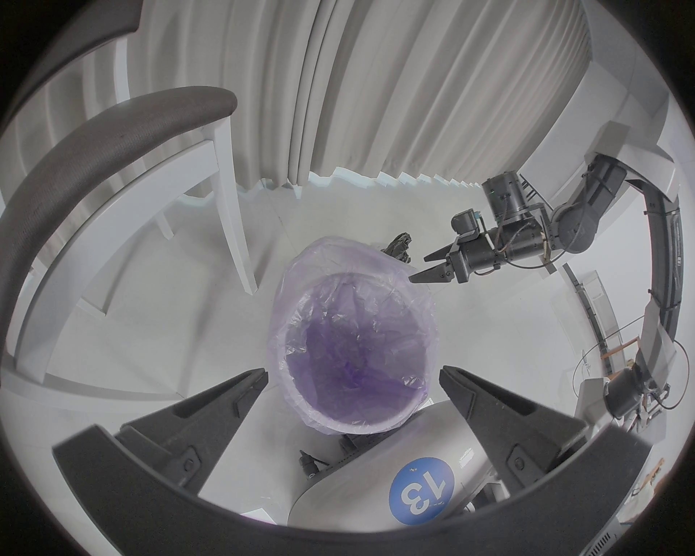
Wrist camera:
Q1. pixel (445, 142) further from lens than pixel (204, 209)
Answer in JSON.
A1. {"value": true}

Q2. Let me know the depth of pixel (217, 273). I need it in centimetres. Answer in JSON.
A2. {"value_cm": 47.3}

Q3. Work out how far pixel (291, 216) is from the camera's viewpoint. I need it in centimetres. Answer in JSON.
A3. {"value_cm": 66.2}

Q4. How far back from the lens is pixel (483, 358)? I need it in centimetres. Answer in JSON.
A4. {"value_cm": 57.7}

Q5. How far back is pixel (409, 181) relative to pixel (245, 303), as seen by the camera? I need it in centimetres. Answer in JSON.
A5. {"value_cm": 65.3}

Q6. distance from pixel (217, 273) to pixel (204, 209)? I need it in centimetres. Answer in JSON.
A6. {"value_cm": 30.2}

